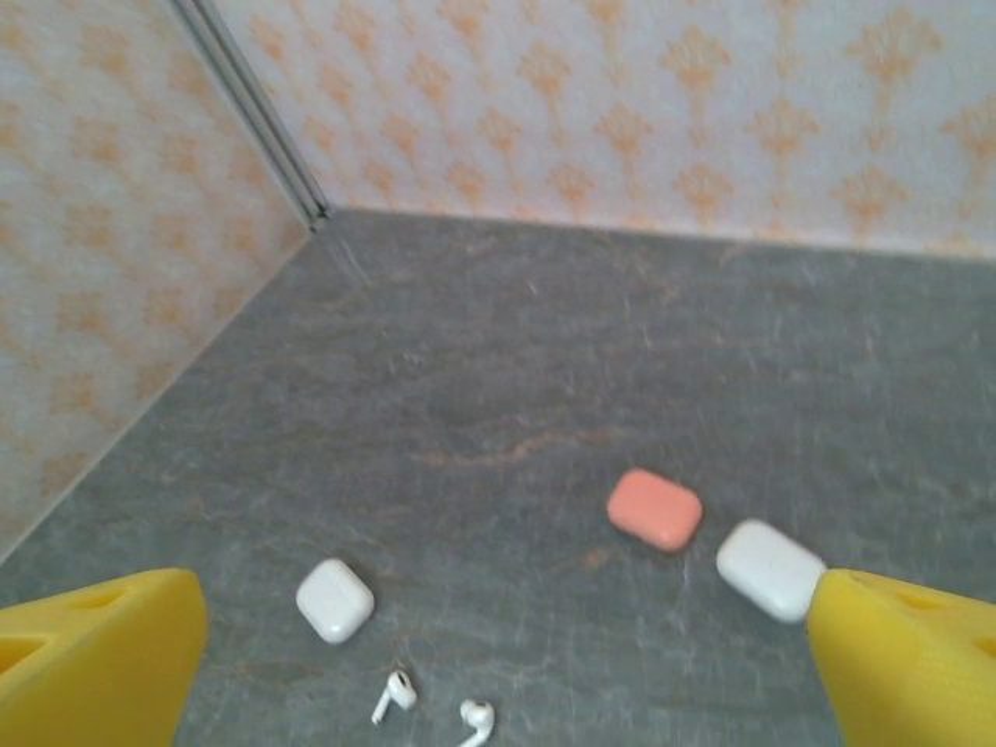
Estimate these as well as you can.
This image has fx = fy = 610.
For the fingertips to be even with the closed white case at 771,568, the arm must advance 203 mm.
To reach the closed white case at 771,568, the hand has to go right.
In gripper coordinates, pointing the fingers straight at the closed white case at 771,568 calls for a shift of 158 mm to the right and 192 mm down.
